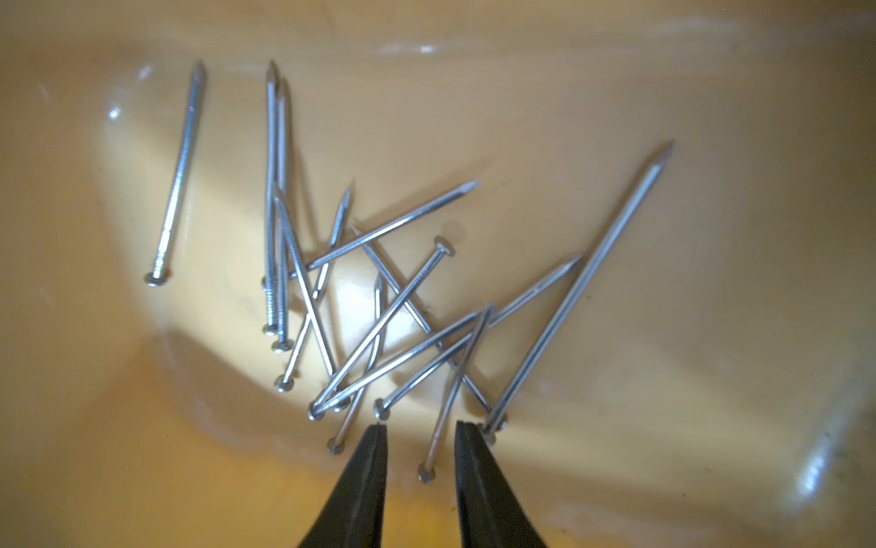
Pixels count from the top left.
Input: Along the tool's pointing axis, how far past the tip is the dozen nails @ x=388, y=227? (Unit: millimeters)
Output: 17 mm
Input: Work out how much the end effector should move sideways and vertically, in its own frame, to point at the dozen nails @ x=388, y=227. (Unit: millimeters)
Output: Left 10 mm, then up 60 mm
